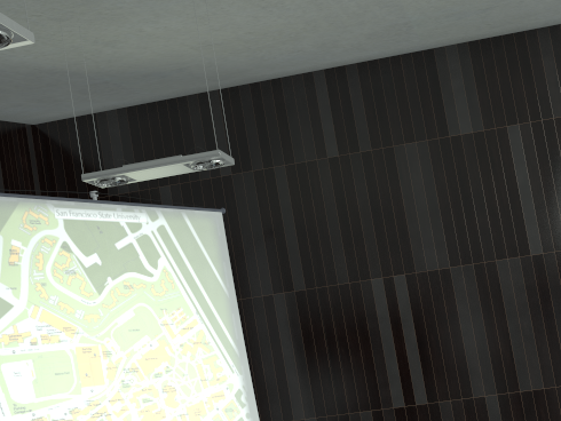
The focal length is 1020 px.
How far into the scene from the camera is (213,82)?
22.8 ft

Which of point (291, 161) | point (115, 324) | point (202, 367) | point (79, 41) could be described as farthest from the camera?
point (291, 161)

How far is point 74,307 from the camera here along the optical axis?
532 centimetres

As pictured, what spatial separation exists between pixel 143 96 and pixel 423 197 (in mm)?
2023

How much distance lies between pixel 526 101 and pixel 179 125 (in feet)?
7.94

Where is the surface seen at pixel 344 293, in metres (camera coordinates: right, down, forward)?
(0.43, 0.56, 6.87)

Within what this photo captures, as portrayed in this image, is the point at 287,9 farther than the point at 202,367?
No

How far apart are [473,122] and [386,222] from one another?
0.88m

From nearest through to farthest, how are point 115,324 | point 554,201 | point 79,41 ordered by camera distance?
point 79,41 < point 115,324 < point 554,201

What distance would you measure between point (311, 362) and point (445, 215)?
1.34 m

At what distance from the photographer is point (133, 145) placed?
7.38m

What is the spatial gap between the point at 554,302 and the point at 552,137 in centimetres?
109

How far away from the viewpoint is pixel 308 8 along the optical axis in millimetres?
5018

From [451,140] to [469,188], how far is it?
35 centimetres

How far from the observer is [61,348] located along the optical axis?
17.0 feet

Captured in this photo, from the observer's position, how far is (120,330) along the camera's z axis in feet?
18.1

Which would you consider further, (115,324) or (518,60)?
(518,60)

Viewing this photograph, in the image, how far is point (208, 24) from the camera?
502 centimetres

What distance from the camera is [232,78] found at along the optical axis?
689 cm

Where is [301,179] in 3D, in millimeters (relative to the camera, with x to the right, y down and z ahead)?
(148, -215, 7054)

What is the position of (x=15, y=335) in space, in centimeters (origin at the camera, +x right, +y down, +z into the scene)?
(-129, 61, 498)

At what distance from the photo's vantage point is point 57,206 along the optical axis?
5415 millimetres

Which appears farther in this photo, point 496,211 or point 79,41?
point 496,211
